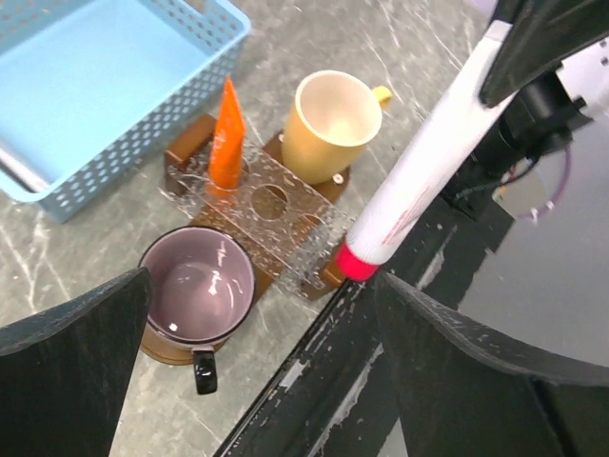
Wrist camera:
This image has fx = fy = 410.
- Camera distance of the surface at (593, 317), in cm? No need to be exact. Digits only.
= 54
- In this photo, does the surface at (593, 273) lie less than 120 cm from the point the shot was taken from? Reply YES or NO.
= YES
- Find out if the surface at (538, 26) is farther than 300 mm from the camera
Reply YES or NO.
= NO
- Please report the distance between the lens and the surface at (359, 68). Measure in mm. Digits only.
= 579
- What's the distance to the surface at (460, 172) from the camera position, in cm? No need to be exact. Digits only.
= 55
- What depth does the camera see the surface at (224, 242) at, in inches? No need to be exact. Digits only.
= 13
